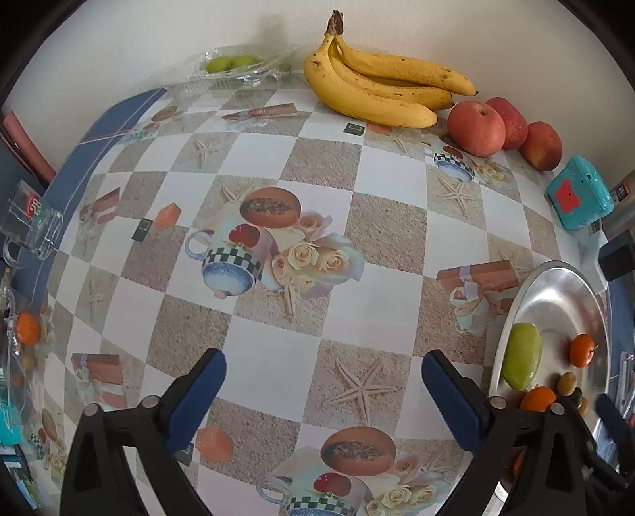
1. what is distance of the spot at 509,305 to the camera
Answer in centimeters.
16.8cm, roughly.
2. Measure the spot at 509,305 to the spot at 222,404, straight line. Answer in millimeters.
It comes to 246mm.
